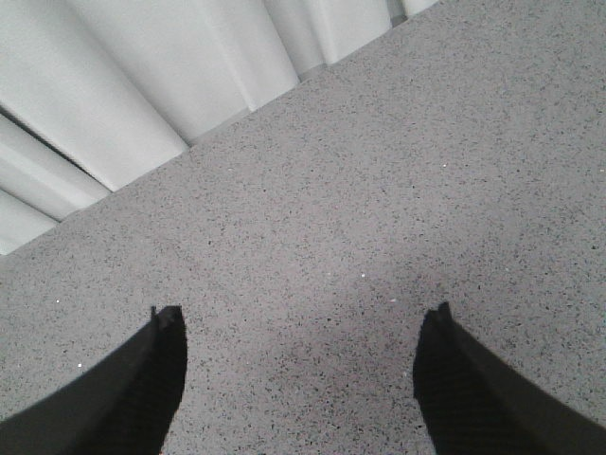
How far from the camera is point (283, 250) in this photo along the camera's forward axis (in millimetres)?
469

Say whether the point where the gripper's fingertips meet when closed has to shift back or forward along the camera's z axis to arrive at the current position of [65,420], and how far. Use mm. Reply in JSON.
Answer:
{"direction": "back", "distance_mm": 50}

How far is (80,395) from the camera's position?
0.074 meters

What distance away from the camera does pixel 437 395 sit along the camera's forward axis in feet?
0.328

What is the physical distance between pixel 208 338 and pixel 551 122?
0.392m

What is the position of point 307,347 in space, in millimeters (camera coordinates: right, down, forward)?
(3, 124, 417)

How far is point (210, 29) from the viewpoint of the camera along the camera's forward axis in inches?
17.55

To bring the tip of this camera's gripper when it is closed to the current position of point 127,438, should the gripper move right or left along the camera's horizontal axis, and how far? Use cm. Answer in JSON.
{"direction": "left", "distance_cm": 2.9}

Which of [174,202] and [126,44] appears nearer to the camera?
[126,44]

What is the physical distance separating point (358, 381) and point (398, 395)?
0.034 metres

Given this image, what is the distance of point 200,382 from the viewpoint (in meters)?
0.428

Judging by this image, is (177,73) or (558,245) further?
(177,73)

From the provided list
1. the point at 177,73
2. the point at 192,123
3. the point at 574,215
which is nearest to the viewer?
the point at 574,215

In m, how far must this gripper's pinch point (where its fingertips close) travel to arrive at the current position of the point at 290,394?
0.313

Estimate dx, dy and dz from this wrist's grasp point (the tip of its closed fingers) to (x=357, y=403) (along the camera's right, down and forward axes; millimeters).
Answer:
(44, 127, 269)

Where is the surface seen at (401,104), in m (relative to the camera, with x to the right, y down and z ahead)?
(0.107, -0.114, 0.515)

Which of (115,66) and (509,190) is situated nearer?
(509,190)

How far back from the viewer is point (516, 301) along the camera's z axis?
391 millimetres

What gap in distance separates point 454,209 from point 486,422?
38.2 cm

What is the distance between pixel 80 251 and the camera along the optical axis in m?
0.533

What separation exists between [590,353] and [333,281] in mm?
211

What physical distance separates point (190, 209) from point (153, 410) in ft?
1.454

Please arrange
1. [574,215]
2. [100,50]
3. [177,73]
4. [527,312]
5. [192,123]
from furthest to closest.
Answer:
[192,123], [177,73], [100,50], [574,215], [527,312]

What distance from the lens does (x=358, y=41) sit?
0.560 metres

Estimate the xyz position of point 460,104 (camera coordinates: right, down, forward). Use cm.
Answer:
(16.6, -11.0, 49.6)

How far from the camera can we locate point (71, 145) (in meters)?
0.482

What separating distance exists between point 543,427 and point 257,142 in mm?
494
